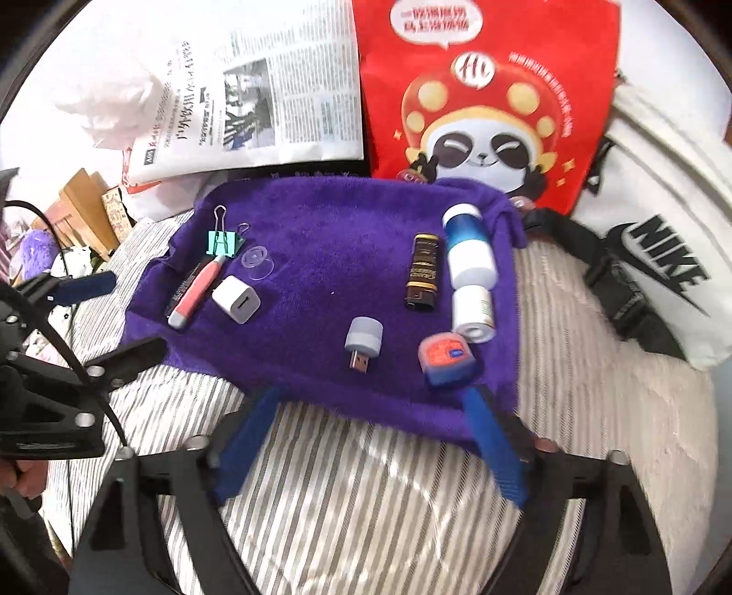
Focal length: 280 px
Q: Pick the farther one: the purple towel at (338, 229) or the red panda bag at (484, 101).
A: the purple towel
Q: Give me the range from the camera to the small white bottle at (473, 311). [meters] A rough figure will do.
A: 0.18 meters
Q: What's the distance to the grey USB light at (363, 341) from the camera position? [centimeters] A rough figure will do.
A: 18 centimeters
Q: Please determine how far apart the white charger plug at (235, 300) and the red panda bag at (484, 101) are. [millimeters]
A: 266 millimeters
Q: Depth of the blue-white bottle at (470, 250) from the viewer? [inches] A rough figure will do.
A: 8 inches
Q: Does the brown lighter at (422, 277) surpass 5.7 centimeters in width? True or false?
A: false
